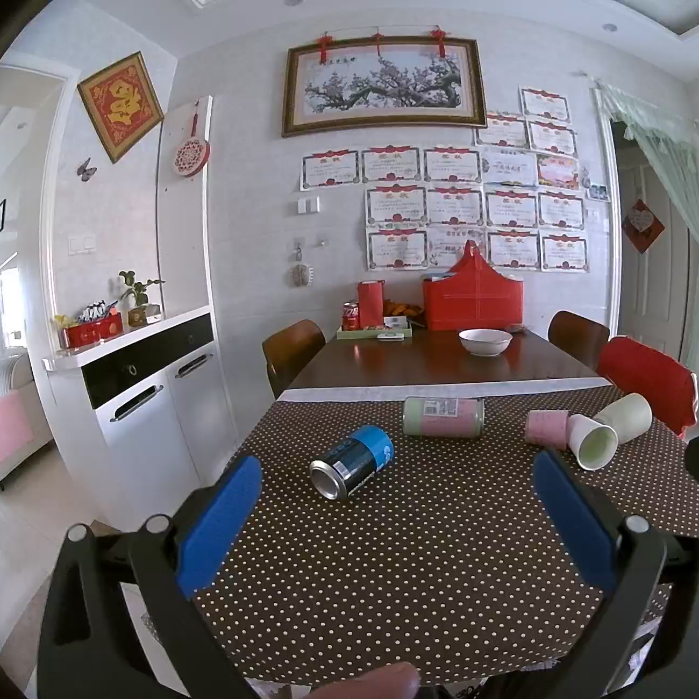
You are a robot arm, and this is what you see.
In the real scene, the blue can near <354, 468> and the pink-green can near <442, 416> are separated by 18.9 cm, point to point.
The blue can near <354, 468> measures 6.6 cm across.
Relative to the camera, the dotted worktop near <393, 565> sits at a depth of 31.3 cm.
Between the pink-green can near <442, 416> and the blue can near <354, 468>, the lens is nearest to the blue can.
